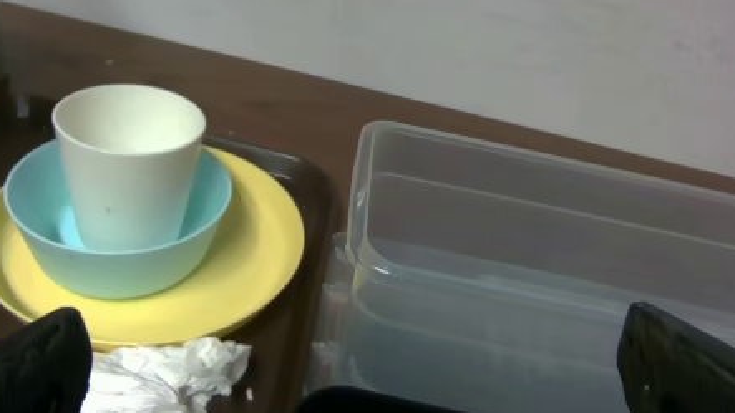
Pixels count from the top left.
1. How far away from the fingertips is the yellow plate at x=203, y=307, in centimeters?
The distance separating the yellow plate at x=203, y=307 from the fingertips is 21.4 centimeters.
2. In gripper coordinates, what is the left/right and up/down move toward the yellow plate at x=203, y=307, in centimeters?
The sideways and vertical offset from the gripper's axis to the yellow plate at x=203, y=307 is 7.7 centimeters to the left and 12.3 centimeters down.
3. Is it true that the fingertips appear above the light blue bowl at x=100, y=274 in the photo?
No.
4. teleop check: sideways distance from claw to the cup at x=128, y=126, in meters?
The left/right gap between the gripper fingers and the cup at x=128, y=126 measures 0.123 meters to the left.
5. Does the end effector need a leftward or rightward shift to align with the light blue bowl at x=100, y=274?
In the photo, the light blue bowl at x=100, y=274 is found to the left of the gripper.
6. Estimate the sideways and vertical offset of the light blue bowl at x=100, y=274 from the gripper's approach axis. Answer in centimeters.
To center the light blue bowl at x=100, y=274 on the tool axis, the gripper moves 12.6 centimeters to the left and 9.8 centimeters down.
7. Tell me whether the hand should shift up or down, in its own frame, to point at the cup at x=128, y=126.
For pointing at the cup at x=128, y=126, the required vertical shift in the tool frame is down.
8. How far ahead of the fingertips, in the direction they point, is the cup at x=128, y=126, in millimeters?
The forward offset of the cup at x=128, y=126 from the gripper's fingertips along the tool axis is 212 millimeters.
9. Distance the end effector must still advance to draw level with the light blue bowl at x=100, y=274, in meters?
The light blue bowl at x=100, y=274 lies ahead of the gripper tips, along the gripper axis, by 0.153 meters.
